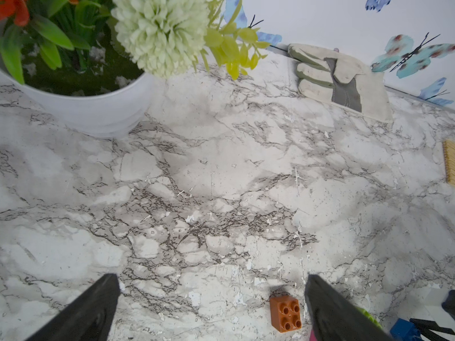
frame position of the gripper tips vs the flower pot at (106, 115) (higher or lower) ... lower
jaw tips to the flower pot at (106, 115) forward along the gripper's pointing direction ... 109 mm
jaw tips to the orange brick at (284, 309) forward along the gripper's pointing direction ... 85 mm
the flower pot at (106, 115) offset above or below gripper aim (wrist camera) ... up by 55 mm
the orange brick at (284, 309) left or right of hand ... right
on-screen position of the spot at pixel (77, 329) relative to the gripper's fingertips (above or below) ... below
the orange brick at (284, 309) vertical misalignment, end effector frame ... down by 170 mm
